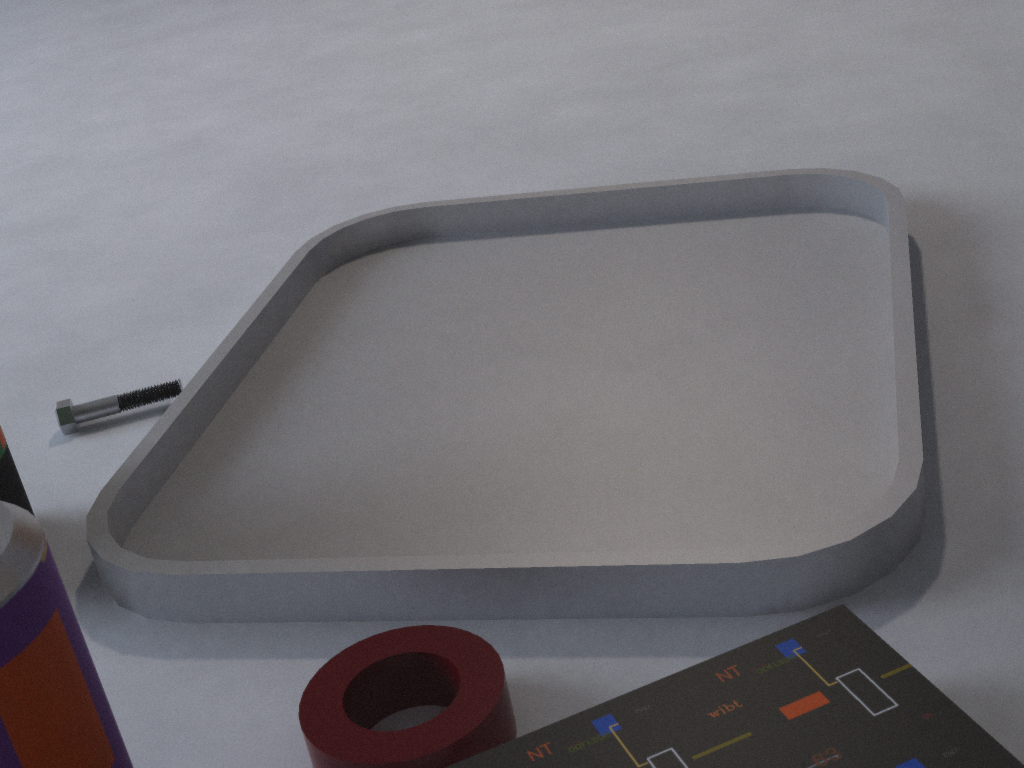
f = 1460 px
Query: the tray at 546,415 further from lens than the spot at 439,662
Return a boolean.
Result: true
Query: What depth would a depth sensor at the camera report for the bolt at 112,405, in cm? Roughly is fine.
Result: 60
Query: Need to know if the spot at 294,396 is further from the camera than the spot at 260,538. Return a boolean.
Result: true
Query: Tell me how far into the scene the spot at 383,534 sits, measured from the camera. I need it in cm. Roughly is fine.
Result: 49
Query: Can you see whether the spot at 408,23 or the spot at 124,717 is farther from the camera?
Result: spot at 408,23
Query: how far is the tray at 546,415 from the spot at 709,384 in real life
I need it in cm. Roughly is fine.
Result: 6
